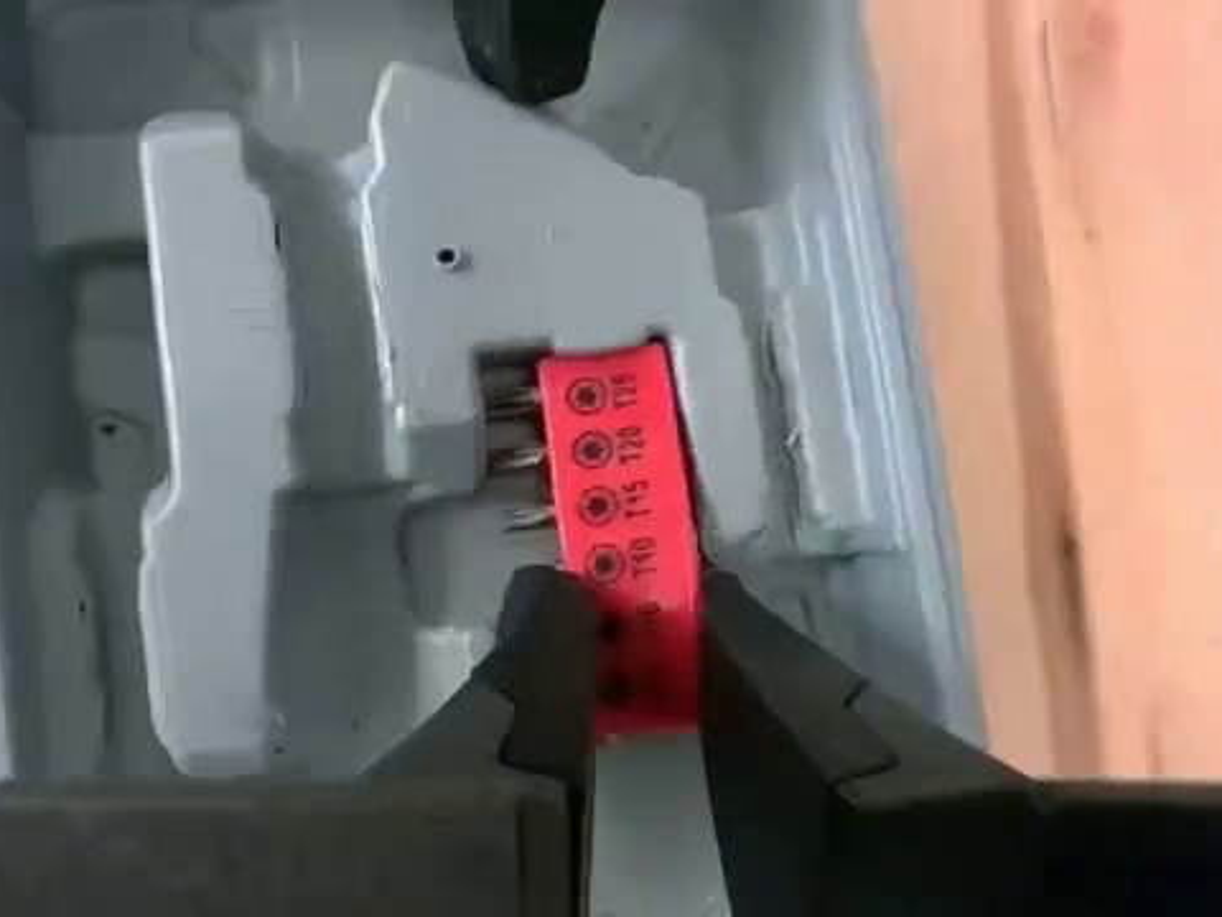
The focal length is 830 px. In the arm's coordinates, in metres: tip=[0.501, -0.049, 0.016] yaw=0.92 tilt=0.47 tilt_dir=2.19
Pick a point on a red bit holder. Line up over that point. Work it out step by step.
Red bit holder: at (617, 510)
Spot straight below the gripper: (618, 605)
Error right in the picture ≈ -0.005 m
Error up in the picture ≈ 0.013 m
Picture right, in the arm's axes = (cos(yaw), sin(yaw)) = (cos(0.92), sin(0.92)) = (0.606, 0.796)
Picture up, in the arm's axes = (-sin(yaw), cos(yaw)) = (-0.796, 0.606)
Move = error right × picture right + error up × picture up = -0.005 × (0.606, 0.796) + 0.013 × (-0.796, 0.606) = (-0.013, 0.004) m
Target = tip + move = (0.501, -0.049) + (-0.013, 0.004) = (0.488, -0.045) m
Distance to move = √((-0.013)² + 0.004²) = 0.014 m
Lined up before the move (within 0.02 m)? 0.014 < 0.02, so yes
